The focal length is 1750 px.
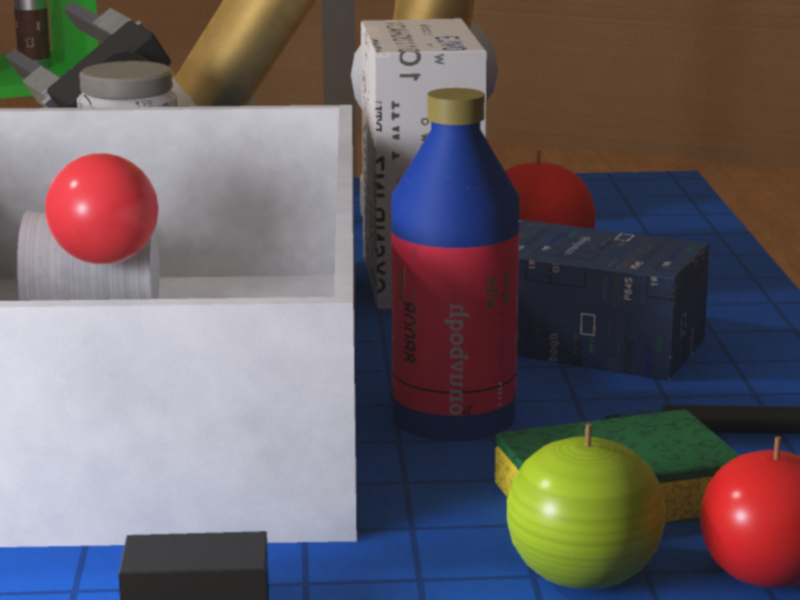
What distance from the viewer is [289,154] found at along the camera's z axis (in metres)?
1.17

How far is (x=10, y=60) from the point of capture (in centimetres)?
154.6

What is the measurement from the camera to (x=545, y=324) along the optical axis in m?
1.04

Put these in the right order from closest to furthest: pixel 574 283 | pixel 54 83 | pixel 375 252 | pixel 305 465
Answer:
pixel 305 465
pixel 574 283
pixel 375 252
pixel 54 83

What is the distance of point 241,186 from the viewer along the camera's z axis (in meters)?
1.18

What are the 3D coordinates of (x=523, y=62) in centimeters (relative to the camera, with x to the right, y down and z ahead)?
(30.8, -59.2, 435.1)

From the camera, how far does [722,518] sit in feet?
2.51

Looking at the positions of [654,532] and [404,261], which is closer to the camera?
[654,532]

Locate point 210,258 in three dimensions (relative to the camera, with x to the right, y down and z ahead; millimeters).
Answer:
(-129, -28, 1191)

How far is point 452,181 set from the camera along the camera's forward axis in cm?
90.1

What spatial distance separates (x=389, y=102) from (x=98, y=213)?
0.20m

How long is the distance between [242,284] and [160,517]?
375mm

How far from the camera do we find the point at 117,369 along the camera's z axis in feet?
2.62

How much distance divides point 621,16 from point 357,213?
2994mm

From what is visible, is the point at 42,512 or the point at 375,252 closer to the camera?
the point at 42,512

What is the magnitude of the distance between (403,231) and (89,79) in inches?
15.51

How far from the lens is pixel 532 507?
76.0 centimetres
